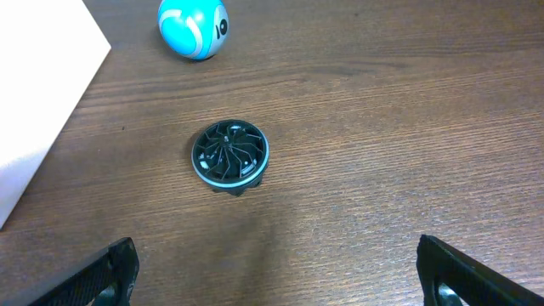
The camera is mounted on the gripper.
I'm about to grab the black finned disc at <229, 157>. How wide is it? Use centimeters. 5.2 centimeters
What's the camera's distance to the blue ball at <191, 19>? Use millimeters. 218 millimeters
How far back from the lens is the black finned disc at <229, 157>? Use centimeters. 18.4 centimeters
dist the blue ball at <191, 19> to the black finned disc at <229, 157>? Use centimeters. 12.0 centimeters
